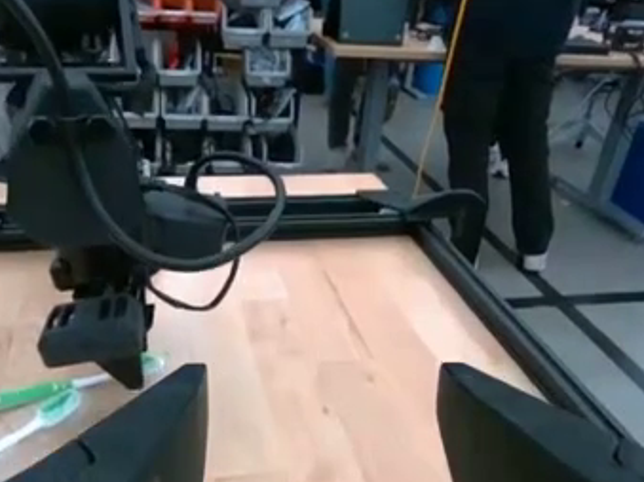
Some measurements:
Depth reading at the point at 367,441?
1) 40.6 centimeters
2) 59.7 centimeters
3) 27.6 centimeters
4) 87.9 centimeters
Answer:
1
What is the true 3D distance from the point at 473,416 to the point at 506,395 in cm?
Answer:
0.6 centimeters
Depth to the point at 504,291, please.
1) 412.6 centimeters
2) 230.8 centimeters
3) 129.1 centimeters
Answer:
2
quick q: the point at 367,424 under 30 centimeters from the cam?
1) Yes
2) No
Answer:
2
How much more depth does the point at 21,410 have than the point at 473,416?
1) 86.1 centimeters
2) 50.9 centimeters
3) 30.1 centimeters
Answer:
3
What distance separates the point at 506,395 from the camera?
1) 16.9 centimeters
2) 9.2 centimeters
Answer:
2
Find the distance between the point at 546,359 and the camera.
1) 84.5 centimeters
2) 28.1 centimeters
3) 48.7 centimeters
Answer:
3
